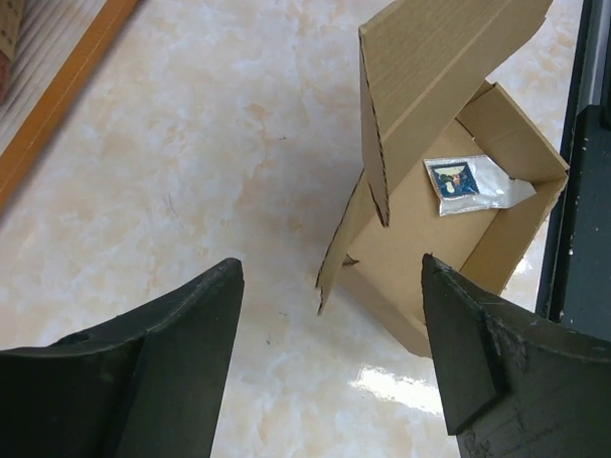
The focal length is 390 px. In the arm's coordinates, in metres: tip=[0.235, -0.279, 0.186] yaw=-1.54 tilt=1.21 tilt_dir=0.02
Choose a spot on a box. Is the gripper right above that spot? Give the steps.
Box: at (430, 49)
Spot straight below the gripper: (328, 312)
Offset right in the picture ≈ 0.035 m
Offset up in the picture ≈ 0.070 m
Picture right, in the arm's axes = (cos(yaw), sin(yaw)) = (cos(-1.54), sin(-1.54)) = (0.031, -1.000)
Picture up, in the arm's axes = (-sin(yaw), cos(yaw)) = (1.000, 0.031)
Move = offset right * picture right + offset up * picture up = 0.035 * (0.031, -1.000) + 0.070 * (1.000, 0.031) = (0.071, -0.033) m
Goal = tip + move = (0.235, -0.279) + (0.071, -0.033) = (0.306, -0.312) m
Distance to move = sqrt(0.071^2 + (-0.033)^2) = 0.078 m
Lined up (within 0.02 m)? 0.078 >= 0.02, so no
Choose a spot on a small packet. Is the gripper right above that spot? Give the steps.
Small packet: at (470, 183)
Spot straight below the gripper: (328, 312)
Offset right in the picture ≈ 0.117 m
Offset up in the picture ≈ 0.102 m
Picture right, in the arm's axes = (cos(yaw), sin(yaw)) = (cos(-1.54), sin(-1.54)) = (0.031, -1.000)
Picture up, in the arm's axes = (-sin(yaw), cos(yaw)) = (1.000, 0.031)
Move = offset right * picture right + offset up * picture up = 0.117 * (0.031, -1.000) + 0.102 * (1.000, 0.031) = (0.106, -0.114) m
Goal = tip + move = (0.235, -0.279) + (0.106, -0.114) = (0.341, -0.393) m
Distance to move = sqrt(0.106^2 + (-0.114)^2) = 0.156 m
Lined up (within 0.02 m)? 0.156 >= 0.02, so no
